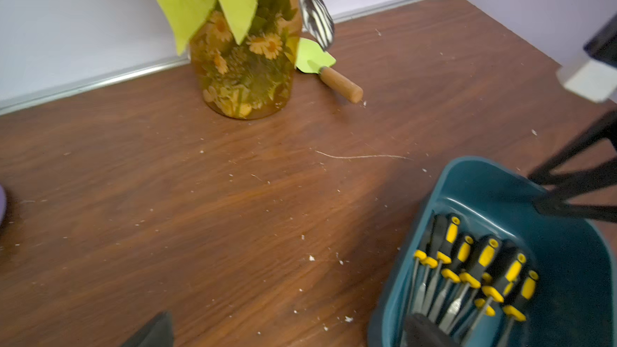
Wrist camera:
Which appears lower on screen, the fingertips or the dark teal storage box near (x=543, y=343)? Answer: the dark teal storage box near (x=543, y=343)
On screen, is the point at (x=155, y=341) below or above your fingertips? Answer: below
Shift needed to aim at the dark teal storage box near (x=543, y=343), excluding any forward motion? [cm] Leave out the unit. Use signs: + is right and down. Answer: 24.9, 14.2
